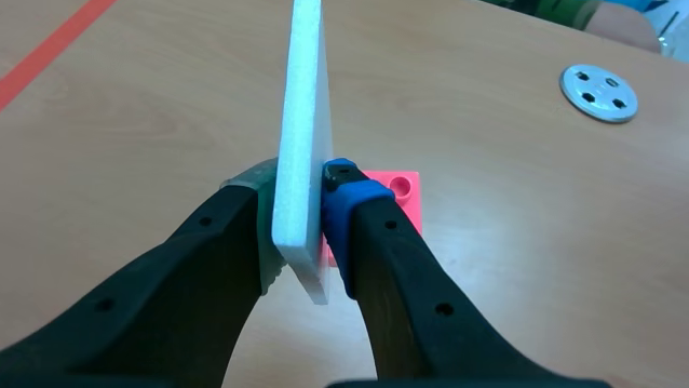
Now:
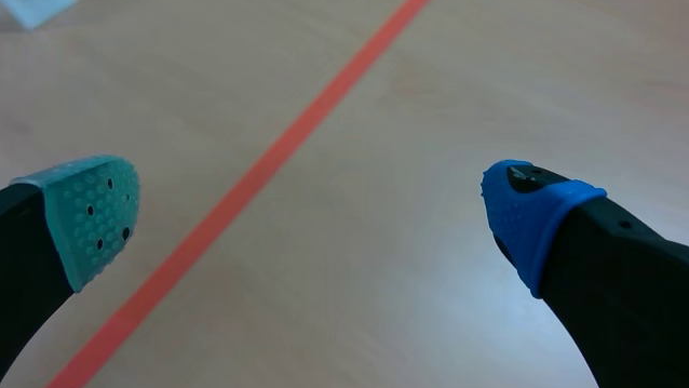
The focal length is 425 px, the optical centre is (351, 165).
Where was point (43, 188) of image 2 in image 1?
on the gripper
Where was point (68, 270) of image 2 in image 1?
on the gripper
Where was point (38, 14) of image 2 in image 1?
out of view
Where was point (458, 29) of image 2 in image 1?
[141, 37]
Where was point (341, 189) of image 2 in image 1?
out of view
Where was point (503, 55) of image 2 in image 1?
[190, 60]
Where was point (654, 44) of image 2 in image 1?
[339, 37]
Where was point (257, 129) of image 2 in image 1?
out of view
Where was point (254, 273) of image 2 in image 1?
out of view
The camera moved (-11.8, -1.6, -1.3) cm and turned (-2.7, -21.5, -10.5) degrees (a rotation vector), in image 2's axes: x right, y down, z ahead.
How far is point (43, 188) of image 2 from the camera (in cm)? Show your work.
Match in image 1: it moves with the camera, so can't triangulate
Depth by eye ≈ 8.1 cm
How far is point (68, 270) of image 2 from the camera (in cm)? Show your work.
Match in image 1: it moves with the camera, so can't triangulate
Depth by eye ≈ 8.9 cm
